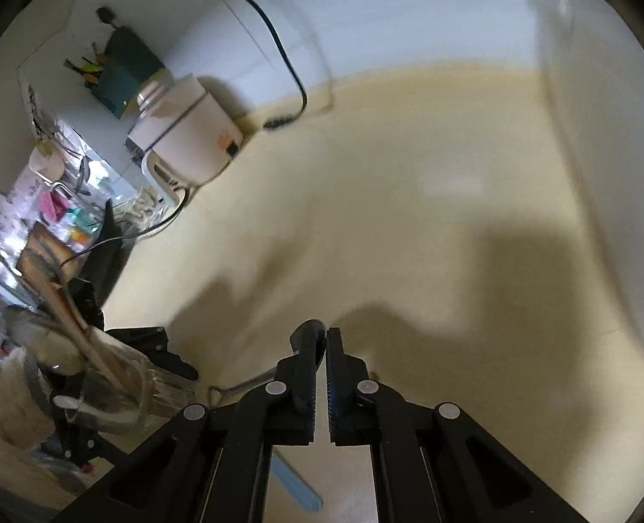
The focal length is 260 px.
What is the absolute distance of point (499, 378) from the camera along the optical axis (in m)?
0.108

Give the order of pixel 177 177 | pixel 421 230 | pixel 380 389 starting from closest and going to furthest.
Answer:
pixel 380 389 < pixel 421 230 < pixel 177 177

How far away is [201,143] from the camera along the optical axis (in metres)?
0.386

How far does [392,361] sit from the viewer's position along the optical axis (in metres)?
0.145

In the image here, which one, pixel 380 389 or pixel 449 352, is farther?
pixel 449 352

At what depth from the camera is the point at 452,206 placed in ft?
0.619

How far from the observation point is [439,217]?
0.618 ft

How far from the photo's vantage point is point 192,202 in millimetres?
454

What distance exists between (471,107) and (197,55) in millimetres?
493

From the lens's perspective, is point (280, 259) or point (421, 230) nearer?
point (421, 230)

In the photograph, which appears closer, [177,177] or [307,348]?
[307,348]

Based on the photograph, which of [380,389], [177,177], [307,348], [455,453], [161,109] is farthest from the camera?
[177,177]

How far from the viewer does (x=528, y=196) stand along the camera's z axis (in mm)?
157

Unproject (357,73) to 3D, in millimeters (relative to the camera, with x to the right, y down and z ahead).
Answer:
(55, -286, 323)

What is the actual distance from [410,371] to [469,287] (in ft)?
0.209

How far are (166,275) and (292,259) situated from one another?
23.5 centimetres

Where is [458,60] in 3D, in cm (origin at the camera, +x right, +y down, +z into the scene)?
(18.2, -26.7, 23.6)

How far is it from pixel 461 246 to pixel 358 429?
146mm

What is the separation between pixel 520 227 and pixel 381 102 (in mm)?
300

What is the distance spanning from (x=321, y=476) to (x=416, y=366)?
88 millimetres

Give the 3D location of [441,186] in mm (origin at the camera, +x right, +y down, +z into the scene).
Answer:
(103, -65, 204)

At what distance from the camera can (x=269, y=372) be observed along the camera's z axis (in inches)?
6.98

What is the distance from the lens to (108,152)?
46.0cm
